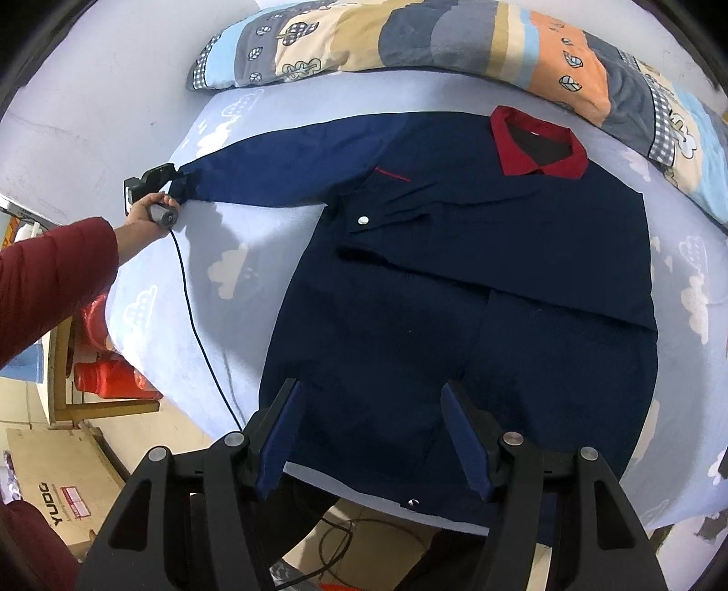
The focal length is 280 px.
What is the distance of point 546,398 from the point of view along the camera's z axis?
0.255 m

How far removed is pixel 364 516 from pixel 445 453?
0.523 metres

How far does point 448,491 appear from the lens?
0.274m

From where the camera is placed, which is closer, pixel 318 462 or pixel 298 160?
pixel 318 462

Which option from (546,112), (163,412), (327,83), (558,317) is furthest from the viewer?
(163,412)

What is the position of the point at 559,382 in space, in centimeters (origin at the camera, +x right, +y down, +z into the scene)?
(21.0, 8.0, 25.4)

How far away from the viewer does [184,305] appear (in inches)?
16.94

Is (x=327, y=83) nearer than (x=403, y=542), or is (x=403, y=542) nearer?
(x=327, y=83)

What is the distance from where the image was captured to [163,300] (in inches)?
17.64

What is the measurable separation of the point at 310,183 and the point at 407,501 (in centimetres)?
46.9

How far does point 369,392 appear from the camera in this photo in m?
0.311

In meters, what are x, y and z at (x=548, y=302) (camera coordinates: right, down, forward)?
(0.195, -0.009, 0.263)

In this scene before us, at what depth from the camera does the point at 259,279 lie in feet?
1.289

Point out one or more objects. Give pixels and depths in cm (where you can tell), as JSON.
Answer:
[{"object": "red collar", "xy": [516, 154]}, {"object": "pale blue cloud-print bedspread", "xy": [218, 291], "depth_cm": 41.2}]

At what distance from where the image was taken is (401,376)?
304 mm

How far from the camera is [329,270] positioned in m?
0.336

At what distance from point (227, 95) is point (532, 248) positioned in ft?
2.909
